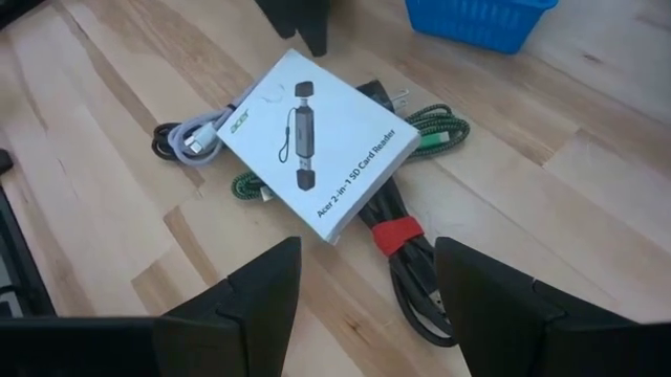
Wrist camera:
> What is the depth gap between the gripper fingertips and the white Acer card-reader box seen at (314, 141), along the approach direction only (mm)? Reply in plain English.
Ignoring sideways offset, the white Acer card-reader box seen at (314, 141) is ahead of the fingertips along the gripper's axis by 117 mm.
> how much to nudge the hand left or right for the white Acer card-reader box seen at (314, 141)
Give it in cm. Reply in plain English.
Seen from the wrist camera, the white Acer card-reader box seen at (314, 141) is offset from the fingertips by 2.5 cm left.
